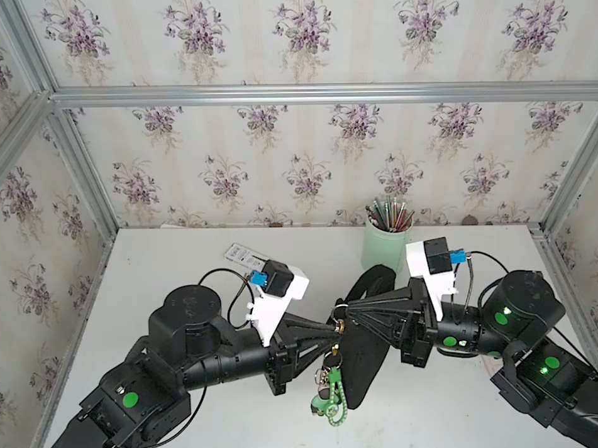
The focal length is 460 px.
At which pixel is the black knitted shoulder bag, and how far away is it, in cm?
(361, 355), 55.7 cm
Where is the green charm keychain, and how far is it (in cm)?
(334, 408), 62.7 cm
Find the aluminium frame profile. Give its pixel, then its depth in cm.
(493, 88), 96.4 cm
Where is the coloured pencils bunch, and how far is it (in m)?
(392, 215), 1.073 m
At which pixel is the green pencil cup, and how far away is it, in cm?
(378, 244), 105.5 cm
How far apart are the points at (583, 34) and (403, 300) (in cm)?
74.6
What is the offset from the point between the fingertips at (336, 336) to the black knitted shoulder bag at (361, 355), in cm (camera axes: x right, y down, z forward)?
2.8, 1.9, -3.4
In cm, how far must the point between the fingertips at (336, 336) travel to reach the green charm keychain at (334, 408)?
11.0
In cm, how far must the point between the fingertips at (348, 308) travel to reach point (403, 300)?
6.9
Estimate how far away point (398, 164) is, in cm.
114.5
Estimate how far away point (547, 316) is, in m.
0.470
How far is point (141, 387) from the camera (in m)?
0.461
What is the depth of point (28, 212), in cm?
93.0
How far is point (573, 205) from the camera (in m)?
1.180
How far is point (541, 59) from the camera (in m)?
0.941
